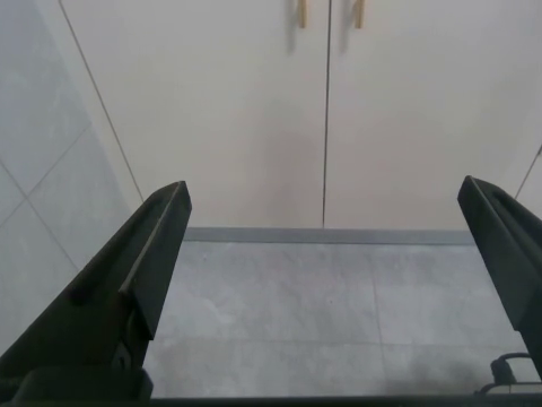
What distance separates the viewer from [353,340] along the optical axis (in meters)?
0.75

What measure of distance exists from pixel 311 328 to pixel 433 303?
0.28m

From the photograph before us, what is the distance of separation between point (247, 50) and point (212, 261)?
0.54 m

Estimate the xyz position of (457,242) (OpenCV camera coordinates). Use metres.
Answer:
(0.470, 0.099, 0.897)

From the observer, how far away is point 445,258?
0.88 meters

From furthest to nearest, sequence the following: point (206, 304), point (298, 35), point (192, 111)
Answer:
point (206, 304), point (192, 111), point (298, 35)

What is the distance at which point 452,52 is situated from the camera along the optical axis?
20.74 inches

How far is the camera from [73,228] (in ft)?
2.12

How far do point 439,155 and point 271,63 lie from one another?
0.34m

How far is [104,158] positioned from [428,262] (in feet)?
2.47

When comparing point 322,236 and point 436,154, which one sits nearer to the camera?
point 436,154

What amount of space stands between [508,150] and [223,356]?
2.226 ft

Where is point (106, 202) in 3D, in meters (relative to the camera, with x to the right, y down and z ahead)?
(-0.319, 0.000, 0.741)

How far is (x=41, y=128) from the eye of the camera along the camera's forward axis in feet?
1.87

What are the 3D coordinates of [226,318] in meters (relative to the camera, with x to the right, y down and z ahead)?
(-0.099, 0.254, 0.822)

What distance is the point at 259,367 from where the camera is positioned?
2.415 ft

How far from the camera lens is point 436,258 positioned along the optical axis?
0.88m

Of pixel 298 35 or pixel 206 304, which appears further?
pixel 206 304

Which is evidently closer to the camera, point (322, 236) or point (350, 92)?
point (350, 92)

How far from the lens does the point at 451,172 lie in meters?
0.68

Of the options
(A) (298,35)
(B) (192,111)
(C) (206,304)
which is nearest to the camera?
(A) (298,35)

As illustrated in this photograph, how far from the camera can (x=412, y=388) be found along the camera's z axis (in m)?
0.68

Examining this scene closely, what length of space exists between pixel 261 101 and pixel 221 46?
10.3cm
